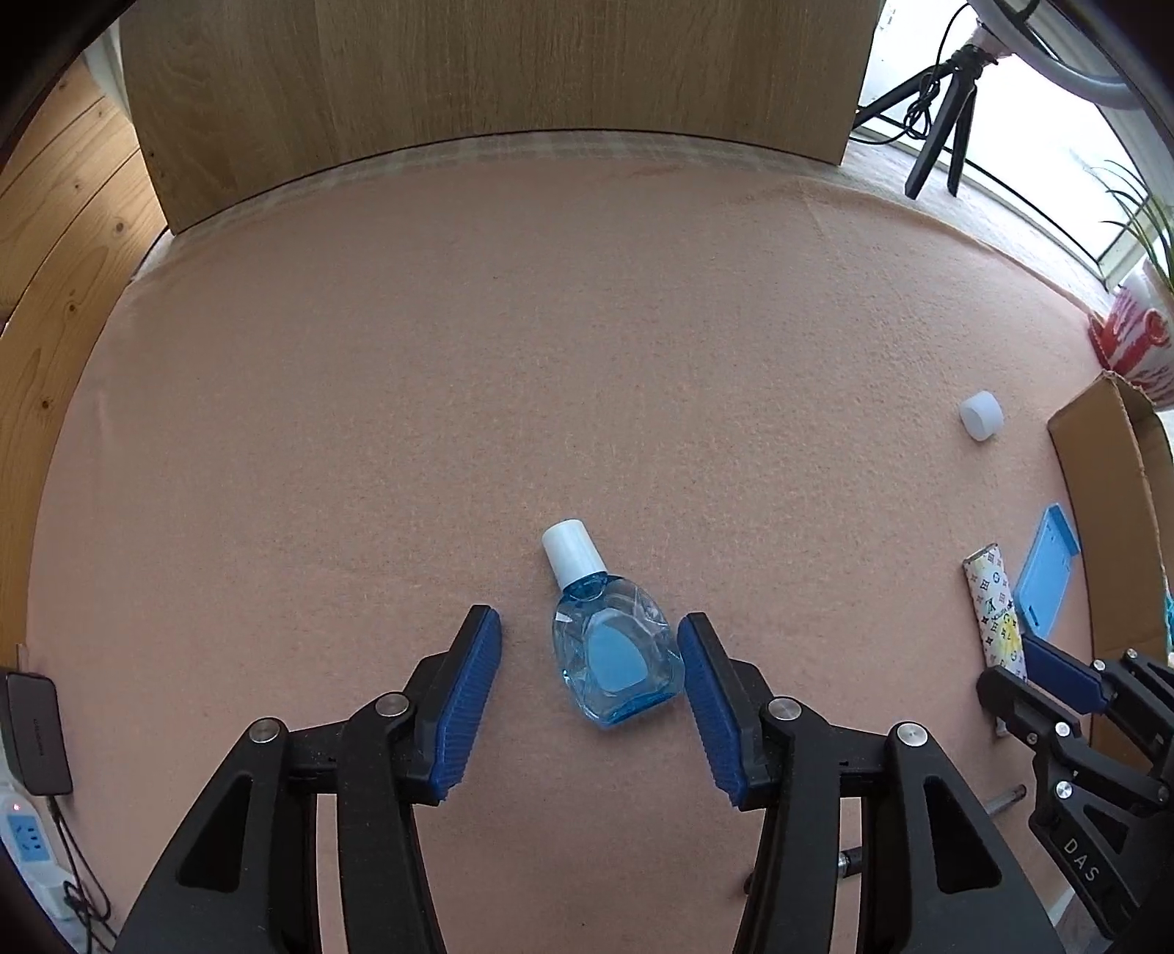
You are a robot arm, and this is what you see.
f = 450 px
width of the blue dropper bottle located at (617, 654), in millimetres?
28 mm.
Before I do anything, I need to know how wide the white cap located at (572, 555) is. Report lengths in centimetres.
1.3 cm.
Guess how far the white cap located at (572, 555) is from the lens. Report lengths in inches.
4.7 in.
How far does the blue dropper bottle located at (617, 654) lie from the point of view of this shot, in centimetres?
10.8 cm.
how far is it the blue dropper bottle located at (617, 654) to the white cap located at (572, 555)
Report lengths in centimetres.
2.9 cm.
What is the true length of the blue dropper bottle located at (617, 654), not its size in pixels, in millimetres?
55 mm.
